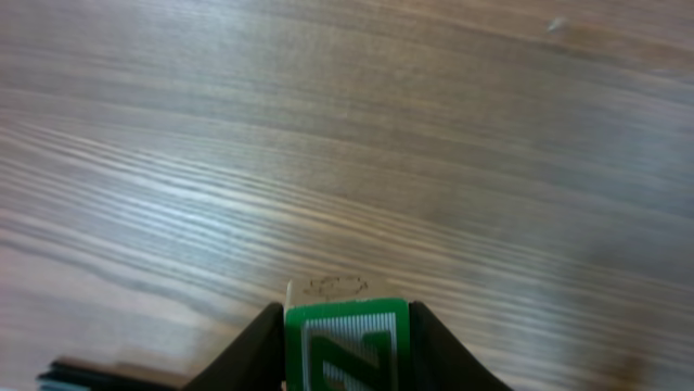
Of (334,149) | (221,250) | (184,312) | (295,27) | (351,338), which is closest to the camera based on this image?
(351,338)

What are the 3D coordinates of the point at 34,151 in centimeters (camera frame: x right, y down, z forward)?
(-22.7, -3.2, 25.1)

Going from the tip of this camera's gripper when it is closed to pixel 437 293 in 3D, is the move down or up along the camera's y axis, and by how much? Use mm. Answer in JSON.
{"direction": "down", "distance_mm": 40}

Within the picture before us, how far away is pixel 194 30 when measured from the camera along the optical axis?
0.211 metres

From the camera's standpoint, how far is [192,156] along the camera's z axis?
0.794ft

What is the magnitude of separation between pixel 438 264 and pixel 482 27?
157 millimetres

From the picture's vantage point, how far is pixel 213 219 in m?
0.259

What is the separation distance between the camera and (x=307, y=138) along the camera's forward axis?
0.755ft

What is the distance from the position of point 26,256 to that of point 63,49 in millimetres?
179

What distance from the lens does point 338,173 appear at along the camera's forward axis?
23.7cm

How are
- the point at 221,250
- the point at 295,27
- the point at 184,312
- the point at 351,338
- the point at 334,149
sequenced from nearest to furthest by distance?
the point at 351,338 → the point at 295,27 → the point at 334,149 → the point at 221,250 → the point at 184,312

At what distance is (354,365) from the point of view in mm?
80

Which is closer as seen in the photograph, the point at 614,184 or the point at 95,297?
the point at 614,184

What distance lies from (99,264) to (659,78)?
16.11 inches

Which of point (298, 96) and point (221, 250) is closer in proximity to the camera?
point (298, 96)

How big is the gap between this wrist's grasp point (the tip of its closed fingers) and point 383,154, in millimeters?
149

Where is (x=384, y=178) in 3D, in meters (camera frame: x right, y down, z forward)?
(0.024, -0.012, 0.236)

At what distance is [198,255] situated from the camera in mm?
273

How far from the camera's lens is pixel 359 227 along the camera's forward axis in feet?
0.824

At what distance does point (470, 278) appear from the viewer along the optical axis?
259mm

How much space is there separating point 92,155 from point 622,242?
0.375 meters

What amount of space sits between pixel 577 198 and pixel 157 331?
13.68 inches

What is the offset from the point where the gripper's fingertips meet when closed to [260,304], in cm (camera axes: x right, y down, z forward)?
(-7.1, 5.4, 19.1)

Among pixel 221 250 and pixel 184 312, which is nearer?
pixel 221 250

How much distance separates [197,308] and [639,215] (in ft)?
1.096

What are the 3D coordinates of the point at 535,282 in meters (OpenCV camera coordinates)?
(0.136, 0.063, 0.256)

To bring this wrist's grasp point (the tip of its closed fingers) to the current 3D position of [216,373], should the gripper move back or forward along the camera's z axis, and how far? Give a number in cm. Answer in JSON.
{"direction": "back", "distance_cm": 3.7}
